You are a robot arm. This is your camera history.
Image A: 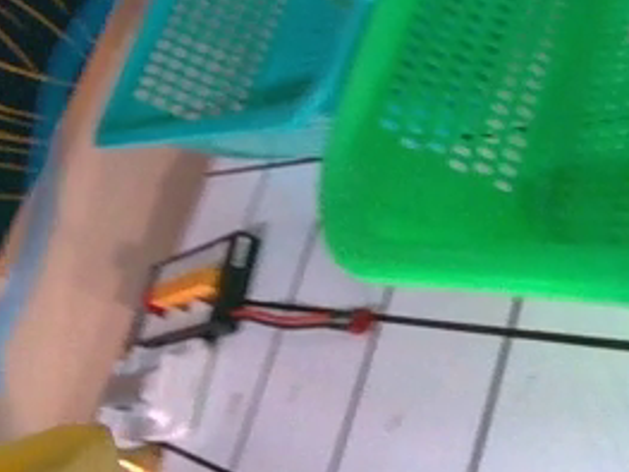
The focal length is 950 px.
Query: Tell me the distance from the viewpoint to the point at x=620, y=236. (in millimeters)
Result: About 373 millimeters
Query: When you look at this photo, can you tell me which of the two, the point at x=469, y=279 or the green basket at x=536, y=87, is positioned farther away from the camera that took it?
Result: The green basket at x=536, y=87
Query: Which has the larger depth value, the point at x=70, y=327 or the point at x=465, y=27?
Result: The point at x=70, y=327
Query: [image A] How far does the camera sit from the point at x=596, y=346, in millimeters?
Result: About 366 millimeters
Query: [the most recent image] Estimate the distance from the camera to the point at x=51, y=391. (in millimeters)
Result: About 799 millimeters
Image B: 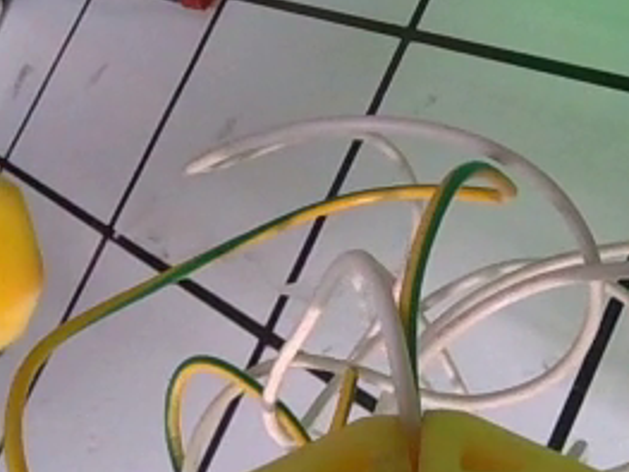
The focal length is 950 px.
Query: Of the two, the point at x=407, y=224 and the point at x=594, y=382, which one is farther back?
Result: The point at x=407, y=224
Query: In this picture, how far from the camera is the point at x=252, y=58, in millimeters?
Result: About 334 millimeters
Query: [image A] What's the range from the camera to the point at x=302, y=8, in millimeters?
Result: About 734 millimeters
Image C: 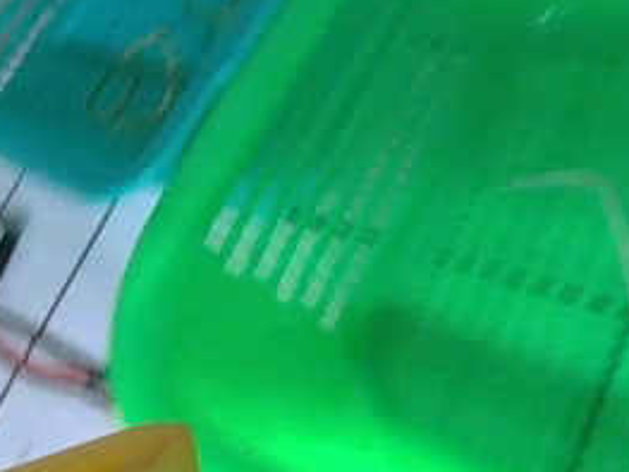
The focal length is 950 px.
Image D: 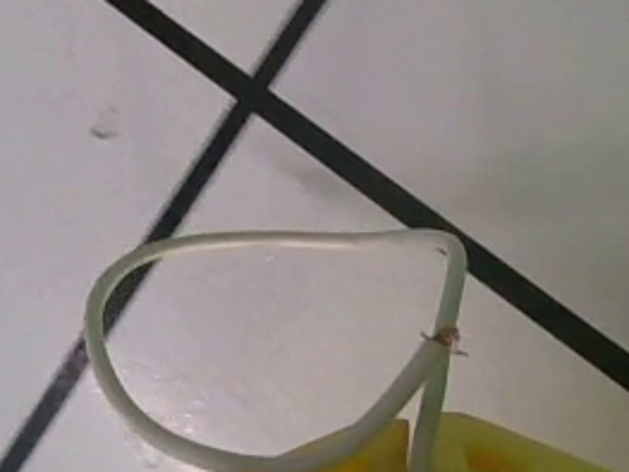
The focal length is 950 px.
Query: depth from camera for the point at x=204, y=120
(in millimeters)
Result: About 142 millimeters
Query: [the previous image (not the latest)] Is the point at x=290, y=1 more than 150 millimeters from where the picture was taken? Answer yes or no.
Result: Yes
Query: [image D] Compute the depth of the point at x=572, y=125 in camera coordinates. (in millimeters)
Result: About 121 millimeters
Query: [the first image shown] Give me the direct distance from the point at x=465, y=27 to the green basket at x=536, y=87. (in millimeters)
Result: About 44 millimeters
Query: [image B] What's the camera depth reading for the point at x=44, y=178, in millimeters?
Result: About 402 millimeters
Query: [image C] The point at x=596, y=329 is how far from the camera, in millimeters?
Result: About 321 millimeters
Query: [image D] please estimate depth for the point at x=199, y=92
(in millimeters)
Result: About 143 millimeters
